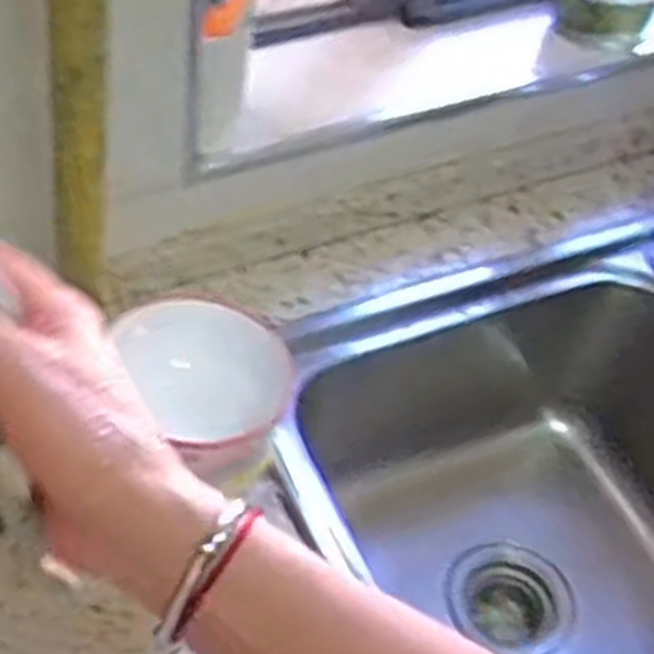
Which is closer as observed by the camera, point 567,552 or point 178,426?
point 178,426

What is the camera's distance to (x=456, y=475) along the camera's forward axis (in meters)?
1.062

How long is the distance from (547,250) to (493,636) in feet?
1.176

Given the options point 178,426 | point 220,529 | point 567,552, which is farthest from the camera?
point 567,552

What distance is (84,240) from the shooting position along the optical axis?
2.168ft

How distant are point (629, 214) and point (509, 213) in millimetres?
112

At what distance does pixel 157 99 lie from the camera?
0.757 meters

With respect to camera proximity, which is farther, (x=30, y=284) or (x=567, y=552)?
(x=567, y=552)

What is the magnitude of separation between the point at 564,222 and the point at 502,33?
0.565 ft

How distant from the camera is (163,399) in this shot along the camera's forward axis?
710 millimetres

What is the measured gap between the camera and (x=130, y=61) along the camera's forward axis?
0.725 metres

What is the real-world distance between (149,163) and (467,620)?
475mm

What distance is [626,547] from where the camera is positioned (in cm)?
101.2

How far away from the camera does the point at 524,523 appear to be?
102.9 centimetres

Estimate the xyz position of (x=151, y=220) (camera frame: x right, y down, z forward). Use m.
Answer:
(-0.133, -0.080, 0.831)

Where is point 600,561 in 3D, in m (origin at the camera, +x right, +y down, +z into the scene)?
(0.241, 0.208, 1.005)

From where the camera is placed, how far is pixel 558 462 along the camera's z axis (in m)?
1.050

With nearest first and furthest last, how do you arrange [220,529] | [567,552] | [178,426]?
1. [220,529]
2. [178,426]
3. [567,552]

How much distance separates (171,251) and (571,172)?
0.366 m

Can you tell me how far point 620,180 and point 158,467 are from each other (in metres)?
0.752

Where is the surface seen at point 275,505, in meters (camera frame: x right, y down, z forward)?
(-0.036, 0.124, 0.766)

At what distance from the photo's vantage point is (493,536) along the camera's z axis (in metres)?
1.034
